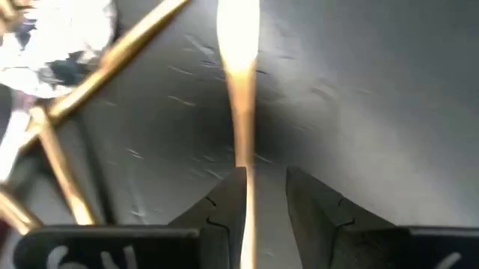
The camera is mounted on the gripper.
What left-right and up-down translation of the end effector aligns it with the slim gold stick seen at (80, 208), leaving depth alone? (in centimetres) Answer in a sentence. The in-plane displacement between the gripper axis and the slim gold stick seen at (80, 208) amounts to 9.5 centimetres left and 2.4 centimetres down.
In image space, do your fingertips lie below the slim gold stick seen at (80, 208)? No.
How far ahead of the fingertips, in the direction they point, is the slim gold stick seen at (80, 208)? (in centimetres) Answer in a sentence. The along-axis distance from the fingertips to the slim gold stick seen at (80, 208) works out to 0.9 centimetres.
